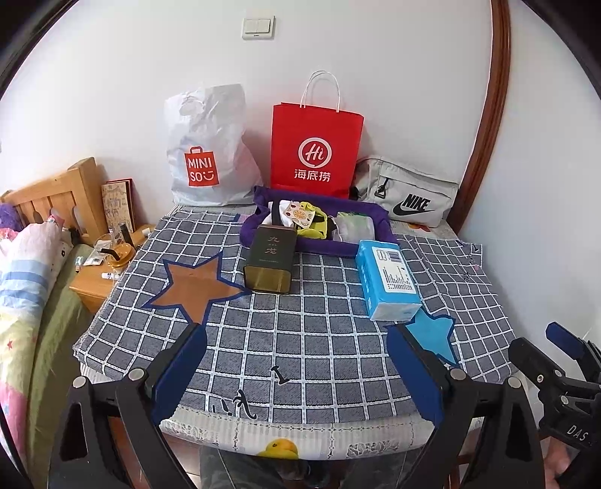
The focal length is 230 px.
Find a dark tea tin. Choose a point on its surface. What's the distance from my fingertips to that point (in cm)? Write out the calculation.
Where the fingertips would meet: at (296, 321), depth ≈ 13.1 cm
Dark tea tin: at (269, 259), depth ≈ 37.8 cm
Ahead = object depth − fingertip depth = 37.8 − 13.1 = 24.7 cm
Right of the fingertips ≈ -4.4 cm
Down from the fingertips ≈ -3.8 cm
Distance = √(ahead² + right² + down²) = √(24.7² + (-4.4)² + (-3.8)²) = 25.4 cm
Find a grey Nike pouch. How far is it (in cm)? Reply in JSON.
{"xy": [409, 196], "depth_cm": 59.5}
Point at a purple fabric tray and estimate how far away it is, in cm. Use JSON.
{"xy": [338, 248], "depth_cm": 47.8}
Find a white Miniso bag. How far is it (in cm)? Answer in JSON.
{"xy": [204, 158], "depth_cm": 46.6}
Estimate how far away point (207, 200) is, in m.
0.56
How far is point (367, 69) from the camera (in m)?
0.47
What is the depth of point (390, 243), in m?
0.45
